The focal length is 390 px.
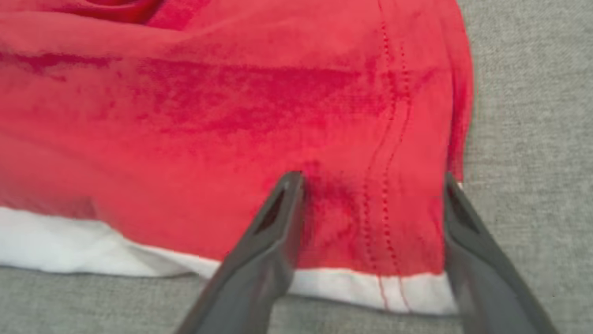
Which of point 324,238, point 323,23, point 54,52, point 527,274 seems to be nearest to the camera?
point 527,274

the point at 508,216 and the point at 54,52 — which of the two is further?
the point at 54,52

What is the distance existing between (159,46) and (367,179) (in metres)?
0.084

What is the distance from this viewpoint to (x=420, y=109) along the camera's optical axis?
10.9 centimetres

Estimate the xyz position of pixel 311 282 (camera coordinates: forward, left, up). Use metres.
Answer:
(0.103, -0.004, -0.030)

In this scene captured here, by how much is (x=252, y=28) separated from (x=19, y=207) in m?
0.109

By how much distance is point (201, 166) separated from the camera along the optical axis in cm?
12.9

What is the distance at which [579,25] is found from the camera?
107 mm

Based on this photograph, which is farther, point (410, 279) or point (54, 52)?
point (54, 52)

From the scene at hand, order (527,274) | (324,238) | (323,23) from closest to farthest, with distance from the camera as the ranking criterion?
(527,274) < (324,238) < (323,23)

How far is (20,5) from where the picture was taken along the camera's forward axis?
0.553 ft

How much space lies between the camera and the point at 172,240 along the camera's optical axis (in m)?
0.122

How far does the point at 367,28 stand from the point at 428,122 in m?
0.041

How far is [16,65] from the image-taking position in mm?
161

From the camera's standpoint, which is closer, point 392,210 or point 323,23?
point 392,210

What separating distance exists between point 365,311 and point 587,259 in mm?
53

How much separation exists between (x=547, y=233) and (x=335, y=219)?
0.171ft

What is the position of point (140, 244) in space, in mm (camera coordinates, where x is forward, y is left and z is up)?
(126, 47, -23)

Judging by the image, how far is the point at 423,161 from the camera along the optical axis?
100 millimetres

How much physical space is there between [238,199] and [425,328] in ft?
0.203

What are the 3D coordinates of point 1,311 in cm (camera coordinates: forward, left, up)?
(14.5, 10.0, -4.9)

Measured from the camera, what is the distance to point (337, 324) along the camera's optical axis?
97 millimetres

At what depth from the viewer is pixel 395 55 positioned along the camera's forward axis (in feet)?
0.385
